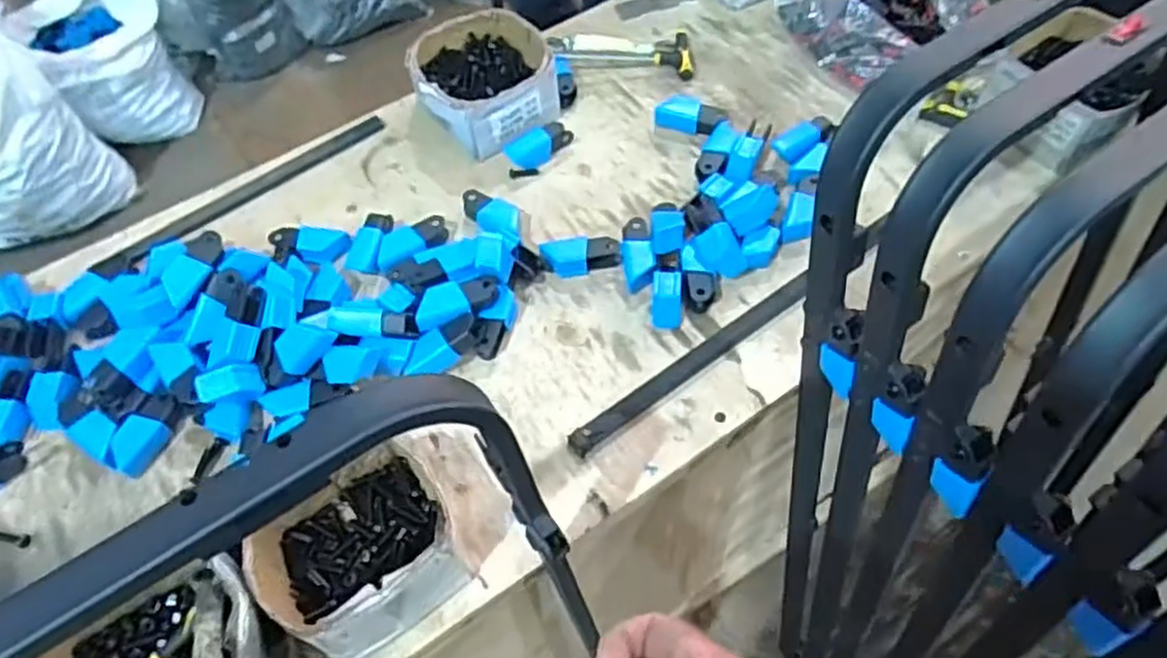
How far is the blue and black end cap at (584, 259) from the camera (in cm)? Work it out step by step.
Edges: (540, 256), (620, 245)
Real span ≈ 8.6 cm
Span in pixels = √((620 - 540)² + (256 - 245)²) = 81 px
Focal length ≈ 770 px
Distance from the camera = focal length · real span / span in pixels = 770 · 8.6 / 81 = 81.8 cm
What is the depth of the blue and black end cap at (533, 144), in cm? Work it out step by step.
Edges: (512, 168), (571, 131)
Real span ≈ 8.3 cm
Span in pixels = √((571 - 512)² + (168 - 131)²) = 70 px
Distance from the camera = focal length · real span / span in pixels = 770 · 8.3 / 70 = 91.3 cm
